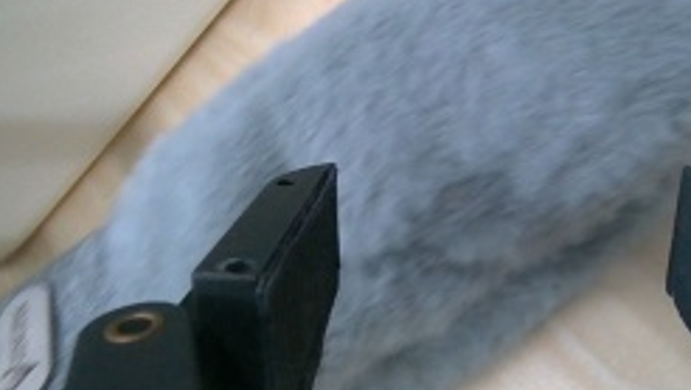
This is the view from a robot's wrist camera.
**Question:** From the camera's point of view, is pixel <459, 329> or pixel <560, 164> farther away? Answer in a sentence.
**Answer:** For pixel <560, 164> versus pixel <459, 329>, the deeper object is pixel <459, 329>.

**Question:** Measure pixel <560, 164> to pixel <605, 368>, straight line. (Unit: centimetres) Answer in a sentence.
**Answer:** Pixel <605, 368> lies at a distance from pixel <560, 164> of about 5.5 cm.

**Question:** How far away from the viewer does pixel <240, 35> sit (centimetres)? Answer in a sentence.
**Answer:** The distance between the camera and pixel <240, 35> comes out to 26.6 cm.

**Question:** Does pixel <29, 228> or pixel <389, 310> sit farther from the camera? Answer in a sentence.
**Answer:** Ranking pixel <29, 228> and pixel <389, 310> by depth, the farther comes out as pixel <29, 228>.

**Question:** Measure how far pixel <240, 35> and pixel <459, 329> are from each other. (Unit: centimetres) Answer in a sentence.
**Answer:** The vector from pixel <240, 35> to pixel <459, 329> has a length of 16.2 cm.

**Question:** Distance from camera to pixel <605, 368>: does it exceed 6.5 cm?
**Answer:** Yes.

